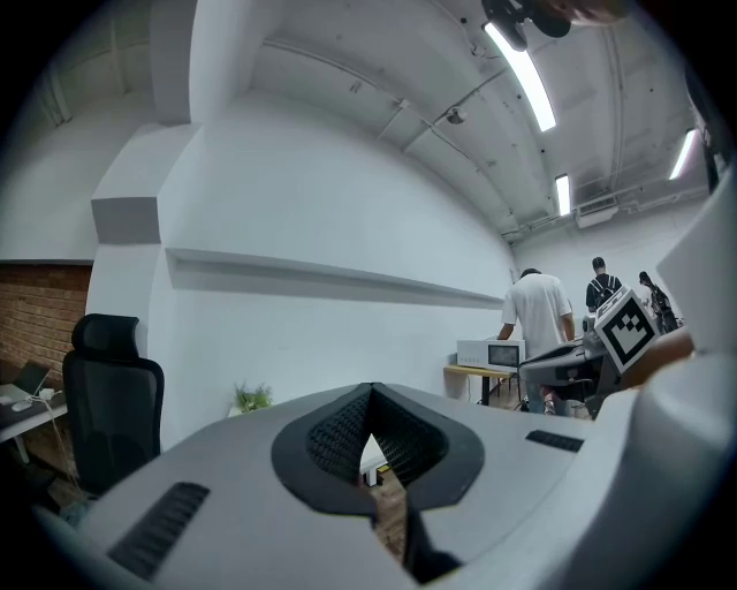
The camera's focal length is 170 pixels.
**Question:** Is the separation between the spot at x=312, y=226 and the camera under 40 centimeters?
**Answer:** no

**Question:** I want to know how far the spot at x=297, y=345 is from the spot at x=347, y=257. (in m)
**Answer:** roughly 0.572 meters

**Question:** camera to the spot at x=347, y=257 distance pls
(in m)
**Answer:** roughly 0.994 meters

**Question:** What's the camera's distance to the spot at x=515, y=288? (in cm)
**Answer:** roughly 116.3 centimeters

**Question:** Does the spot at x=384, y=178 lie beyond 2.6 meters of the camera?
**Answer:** no

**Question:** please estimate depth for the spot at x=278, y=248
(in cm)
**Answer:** roughly 78.6 centimeters

